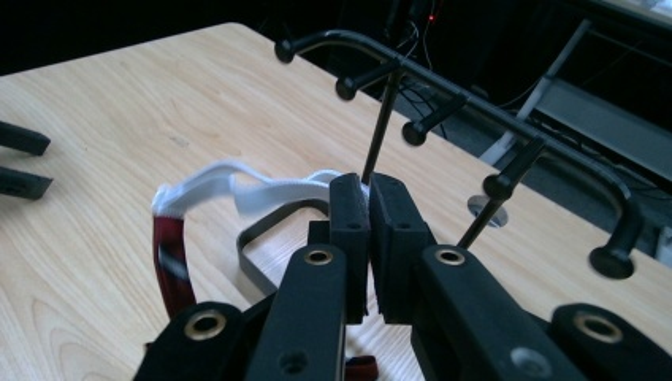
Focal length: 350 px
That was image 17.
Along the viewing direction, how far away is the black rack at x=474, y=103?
0.183 m.
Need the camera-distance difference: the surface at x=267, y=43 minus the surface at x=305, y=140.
0.166 m.
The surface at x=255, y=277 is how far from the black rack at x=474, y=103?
0.205 m.
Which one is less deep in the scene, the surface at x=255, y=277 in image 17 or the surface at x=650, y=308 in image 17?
The surface at x=255, y=277 in image 17.
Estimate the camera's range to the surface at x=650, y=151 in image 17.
1.258 m.
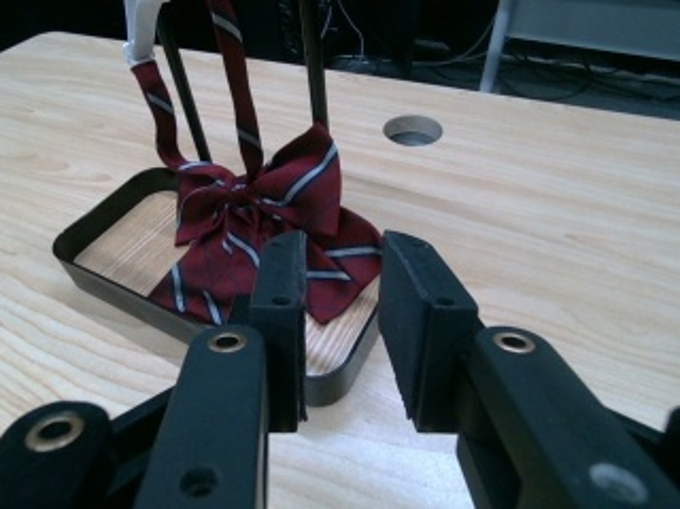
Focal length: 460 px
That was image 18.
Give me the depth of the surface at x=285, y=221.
0.248 m.
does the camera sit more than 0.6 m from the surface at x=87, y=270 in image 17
Nope.
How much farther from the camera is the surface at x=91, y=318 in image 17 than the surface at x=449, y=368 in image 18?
0.175 m.
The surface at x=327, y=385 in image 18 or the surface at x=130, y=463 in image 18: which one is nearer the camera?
The surface at x=130, y=463 in image 18.
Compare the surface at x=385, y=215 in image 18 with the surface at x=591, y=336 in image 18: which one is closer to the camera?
The surface at x=591, y=336 in image 18.
